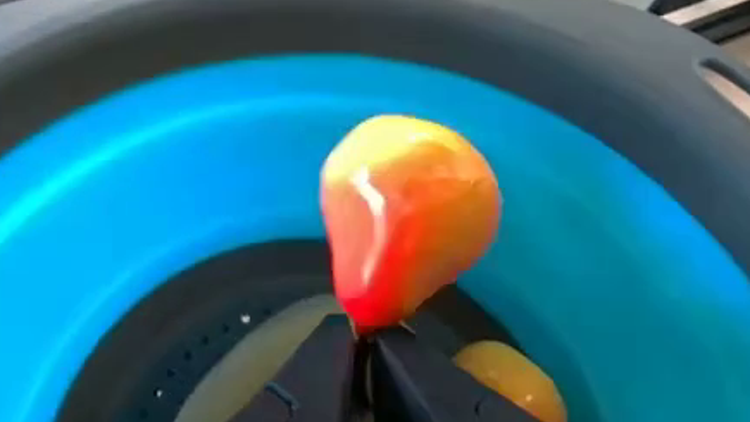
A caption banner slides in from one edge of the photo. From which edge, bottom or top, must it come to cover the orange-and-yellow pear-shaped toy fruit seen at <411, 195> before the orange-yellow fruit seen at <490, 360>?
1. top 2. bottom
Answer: 1
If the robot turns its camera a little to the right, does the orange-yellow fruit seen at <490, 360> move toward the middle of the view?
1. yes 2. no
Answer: 1
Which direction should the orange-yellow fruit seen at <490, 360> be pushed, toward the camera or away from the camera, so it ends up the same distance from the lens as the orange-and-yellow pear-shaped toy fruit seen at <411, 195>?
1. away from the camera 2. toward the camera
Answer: 2
